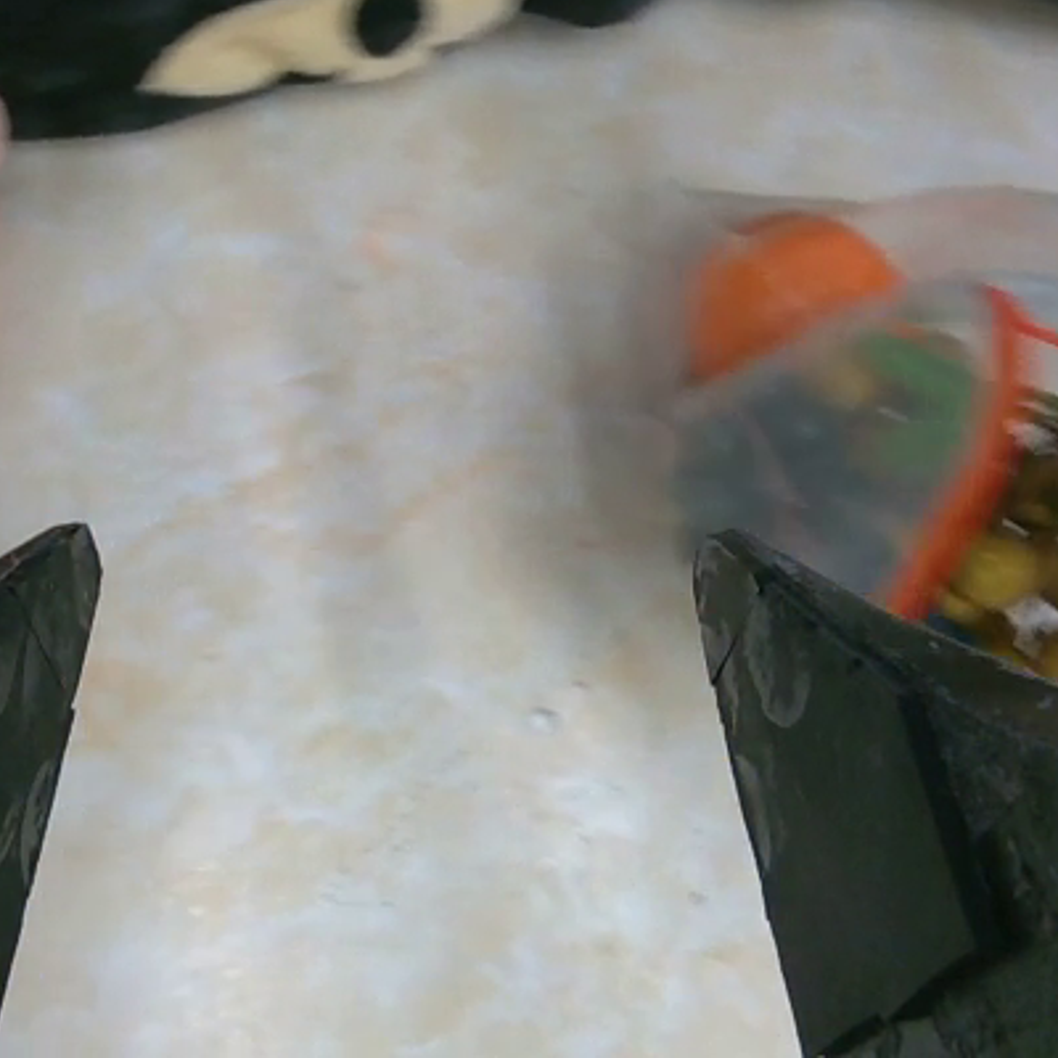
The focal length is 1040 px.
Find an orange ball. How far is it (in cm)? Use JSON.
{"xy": [797, 265], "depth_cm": 36.8}
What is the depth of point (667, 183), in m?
0.429
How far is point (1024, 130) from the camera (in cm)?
48.0
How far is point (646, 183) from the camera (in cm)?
42.7
